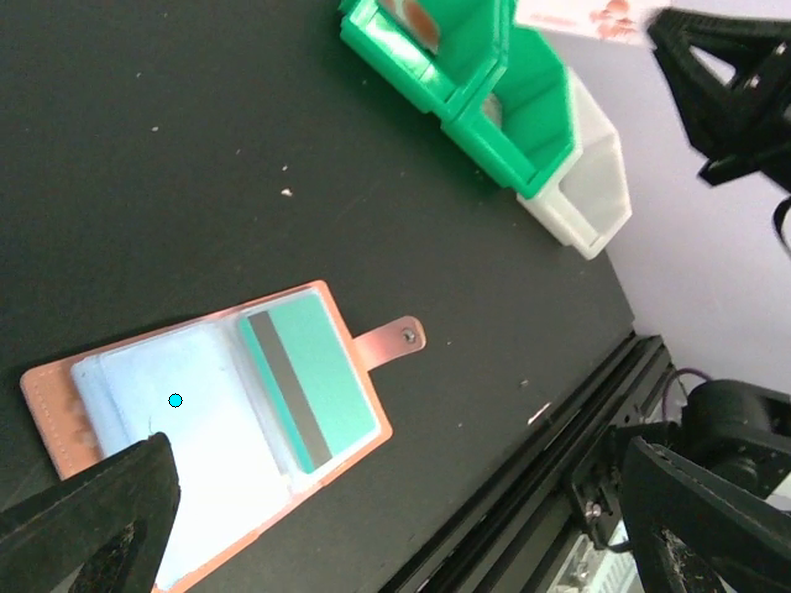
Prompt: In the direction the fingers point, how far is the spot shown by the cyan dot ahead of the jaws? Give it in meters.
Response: around 0.093 meters

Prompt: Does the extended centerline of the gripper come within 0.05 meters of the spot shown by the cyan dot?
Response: nope

